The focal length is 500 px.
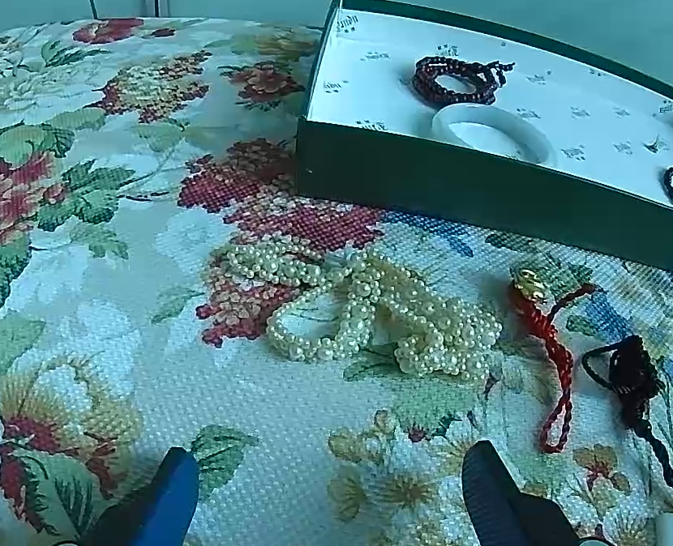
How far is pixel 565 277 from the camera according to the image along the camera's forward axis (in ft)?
0.634

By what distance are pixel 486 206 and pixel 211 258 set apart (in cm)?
11.1

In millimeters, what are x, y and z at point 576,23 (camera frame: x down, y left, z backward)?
(-226, -209, -364)

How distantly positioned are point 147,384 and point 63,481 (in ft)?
0.127

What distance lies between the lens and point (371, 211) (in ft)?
0.668

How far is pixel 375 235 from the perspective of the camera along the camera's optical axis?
195 millimetres

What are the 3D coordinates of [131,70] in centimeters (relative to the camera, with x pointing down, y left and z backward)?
(-13.3, 12.9, -28.3)

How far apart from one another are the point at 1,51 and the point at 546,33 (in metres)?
0.464

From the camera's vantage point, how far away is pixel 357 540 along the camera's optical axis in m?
0.114

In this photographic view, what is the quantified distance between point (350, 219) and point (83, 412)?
12.3 centimetres

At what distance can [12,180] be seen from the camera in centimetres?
19.8

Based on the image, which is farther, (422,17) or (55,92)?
(422,17)

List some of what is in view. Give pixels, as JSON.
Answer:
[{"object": "smooth white bangle", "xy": [491, 134]}, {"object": "twisted red cord", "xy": [546, 331]}, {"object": "black cord", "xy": [637, 392]}]

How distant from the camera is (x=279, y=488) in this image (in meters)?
0.121

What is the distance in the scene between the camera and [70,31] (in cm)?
34.1

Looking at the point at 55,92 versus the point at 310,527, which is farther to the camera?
the point at 55,92

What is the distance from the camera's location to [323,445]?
13.2 centimetres

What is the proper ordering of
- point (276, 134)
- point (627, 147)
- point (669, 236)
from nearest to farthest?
point (669, 236) → point (276, 134) → point (627, 147)
